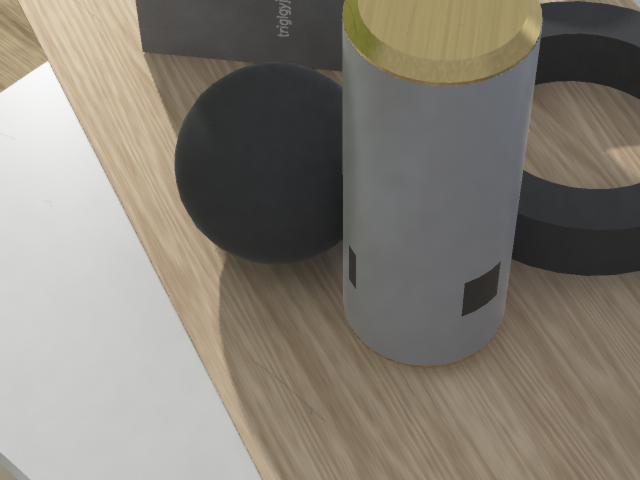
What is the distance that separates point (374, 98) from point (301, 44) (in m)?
0.172

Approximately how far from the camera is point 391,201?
0.425m

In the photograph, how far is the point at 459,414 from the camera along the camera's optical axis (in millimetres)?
475

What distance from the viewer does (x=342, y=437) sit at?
47.0 cm

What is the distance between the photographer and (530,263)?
511 mm

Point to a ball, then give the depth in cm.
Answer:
(265, 163), 46.5 cm

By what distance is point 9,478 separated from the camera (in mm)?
473

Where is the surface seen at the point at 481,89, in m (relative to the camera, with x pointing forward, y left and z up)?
(0.388, -0.042, 0.039)

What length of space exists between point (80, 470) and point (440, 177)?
14.8 centimetres

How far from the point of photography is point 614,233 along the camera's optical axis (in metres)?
0.493

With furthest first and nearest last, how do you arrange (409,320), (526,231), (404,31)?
(526,231), (409,320), (404,31)

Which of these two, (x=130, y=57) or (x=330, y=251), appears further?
(x=130, y=57)

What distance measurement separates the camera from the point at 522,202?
19.64 inches

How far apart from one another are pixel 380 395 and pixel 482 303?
0.045 metres

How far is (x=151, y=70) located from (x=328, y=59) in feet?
0.223

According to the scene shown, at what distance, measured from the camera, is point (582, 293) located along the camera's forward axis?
1.656ft

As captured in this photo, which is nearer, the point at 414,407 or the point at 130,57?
the point at 414,407

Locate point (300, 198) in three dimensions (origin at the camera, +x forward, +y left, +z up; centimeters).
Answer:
(46.9, 0.6, 1.3)
